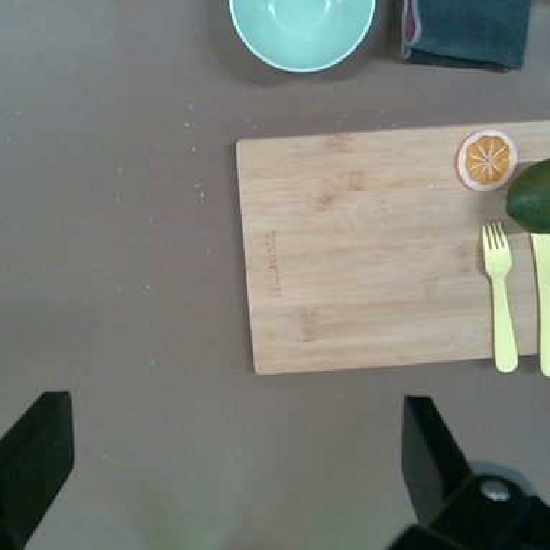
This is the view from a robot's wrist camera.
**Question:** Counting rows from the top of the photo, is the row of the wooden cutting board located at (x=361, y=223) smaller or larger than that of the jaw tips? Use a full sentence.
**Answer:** The row number is smaller for the wooden cutting board located at (x=361, y=223).

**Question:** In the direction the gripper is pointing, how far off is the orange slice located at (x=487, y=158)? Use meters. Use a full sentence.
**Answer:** Depth-wise, along the approach, the orange slice located at (x=487, y=158) lies in front of the fingers by 0.369 meters.

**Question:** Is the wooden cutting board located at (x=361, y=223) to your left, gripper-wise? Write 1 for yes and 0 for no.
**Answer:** 0

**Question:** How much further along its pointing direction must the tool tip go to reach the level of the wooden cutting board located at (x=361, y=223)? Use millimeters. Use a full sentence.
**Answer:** To be level with the wooden cutting board located at (x=361, y=223), the gripper must still advance 378 millimeters.

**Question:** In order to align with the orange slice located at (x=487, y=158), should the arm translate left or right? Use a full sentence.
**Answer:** To line up with the orange slice located at (x=487, y=158), the gripper must shift right.

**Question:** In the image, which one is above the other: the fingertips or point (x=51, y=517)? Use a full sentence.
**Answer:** The fingertips appear above point (x=51, y=517) in the image.

